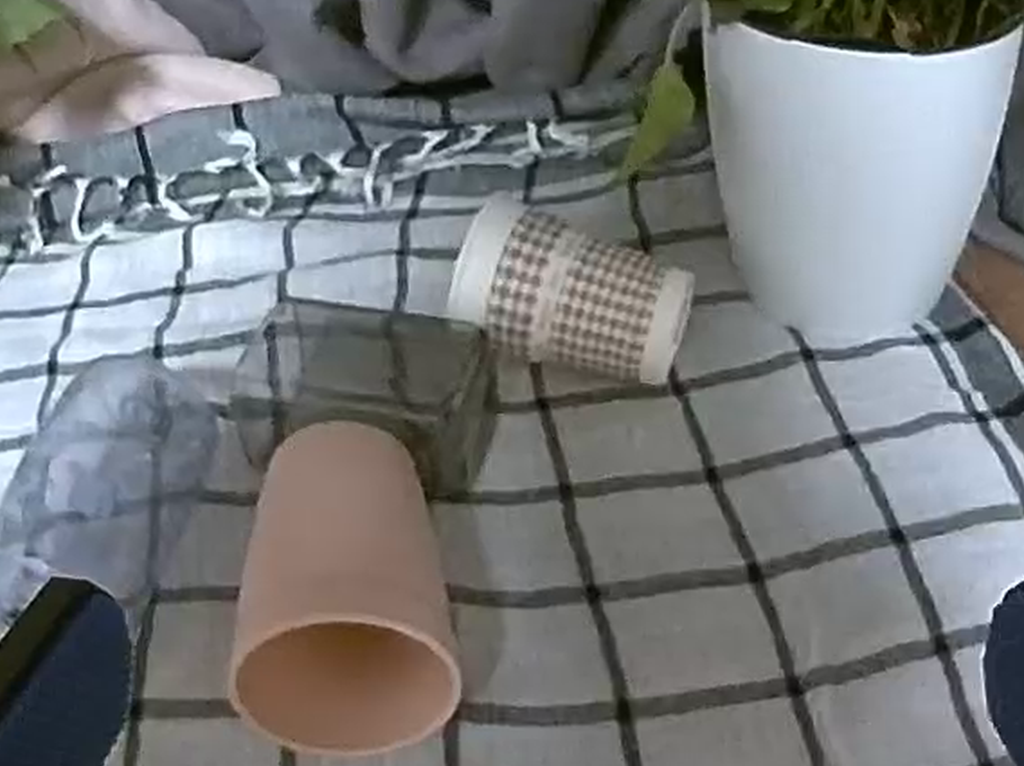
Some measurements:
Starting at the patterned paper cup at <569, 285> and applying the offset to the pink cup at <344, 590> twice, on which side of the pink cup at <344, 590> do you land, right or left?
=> left
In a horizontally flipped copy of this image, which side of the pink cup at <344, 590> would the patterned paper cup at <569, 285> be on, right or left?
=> left
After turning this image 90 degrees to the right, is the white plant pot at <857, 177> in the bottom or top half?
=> bottom
